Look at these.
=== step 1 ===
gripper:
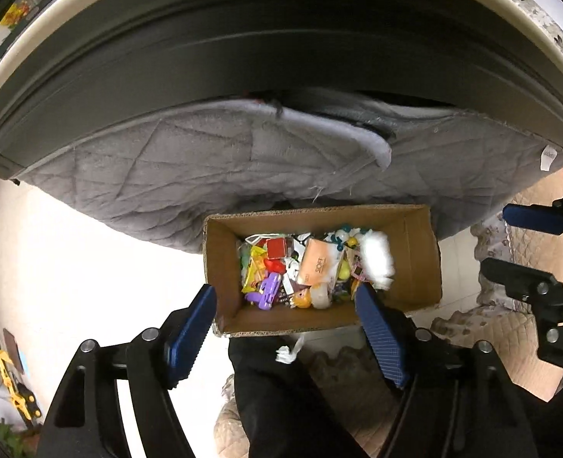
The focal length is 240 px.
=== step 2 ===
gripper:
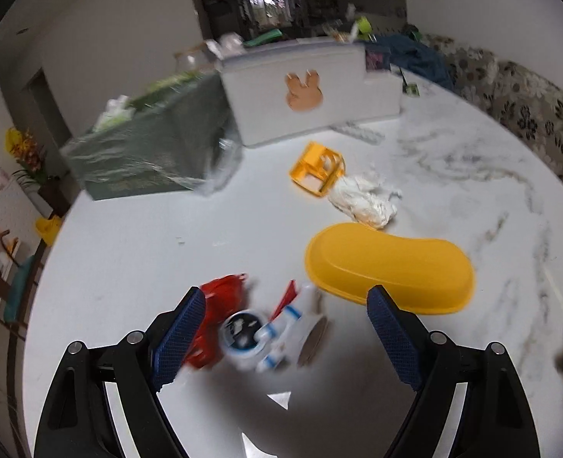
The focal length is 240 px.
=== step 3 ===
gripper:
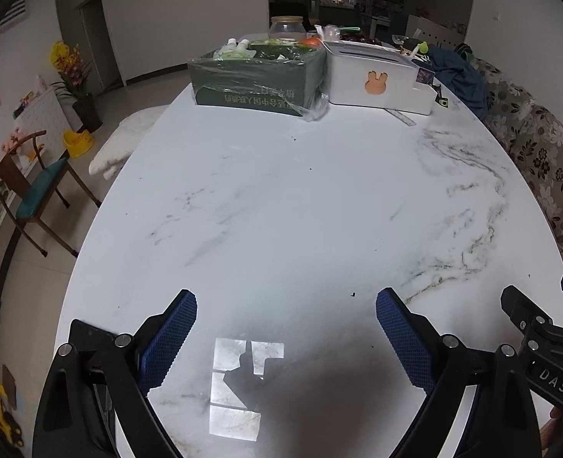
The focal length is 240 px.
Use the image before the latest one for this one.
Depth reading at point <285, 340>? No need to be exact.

106 millimetres

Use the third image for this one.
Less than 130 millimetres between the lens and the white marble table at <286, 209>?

no

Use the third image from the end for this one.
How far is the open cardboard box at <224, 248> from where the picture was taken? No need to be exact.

446 millimetres

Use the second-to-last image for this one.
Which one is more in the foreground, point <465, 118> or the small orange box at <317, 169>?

the small orange box at <317, 169>

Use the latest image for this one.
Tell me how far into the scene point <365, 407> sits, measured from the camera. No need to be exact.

142 millimetres

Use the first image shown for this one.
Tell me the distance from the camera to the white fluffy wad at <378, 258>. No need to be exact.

521 millimetres

